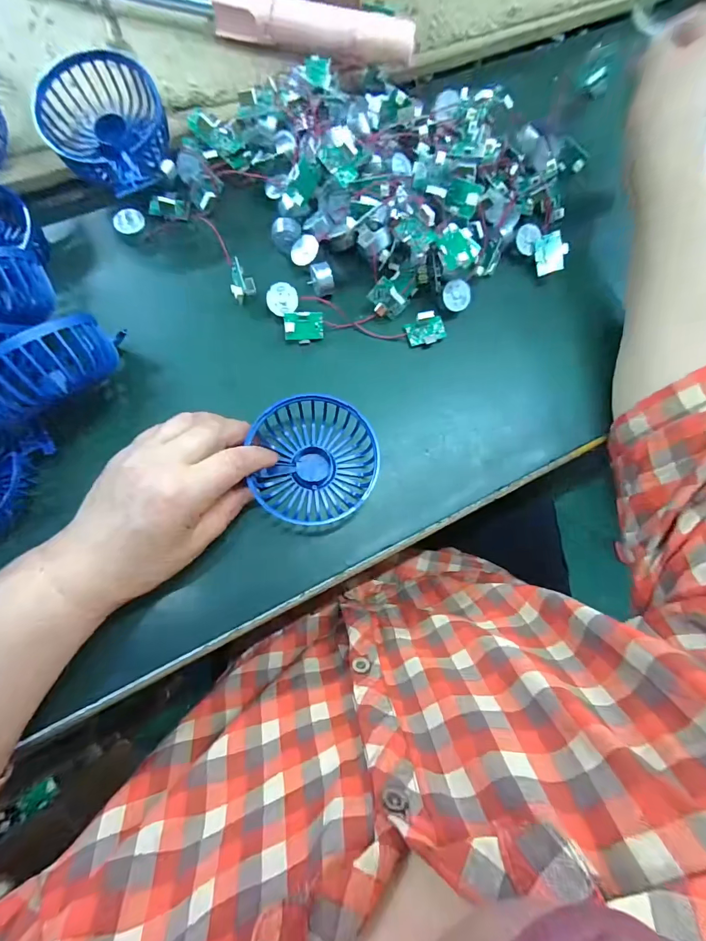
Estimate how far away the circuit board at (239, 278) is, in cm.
32.0
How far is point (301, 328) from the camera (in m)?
0.31
